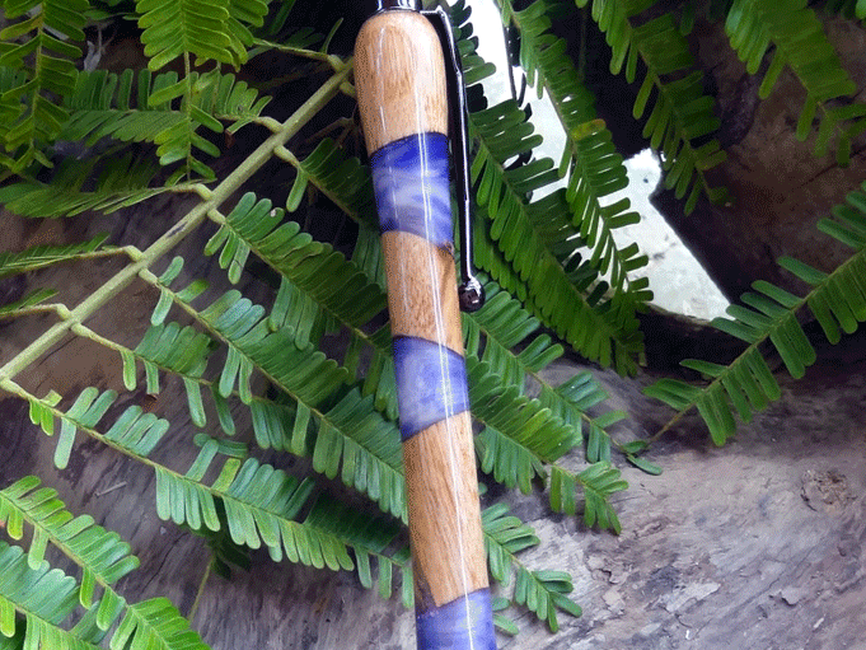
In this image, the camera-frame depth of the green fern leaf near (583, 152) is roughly 24.8 cm.
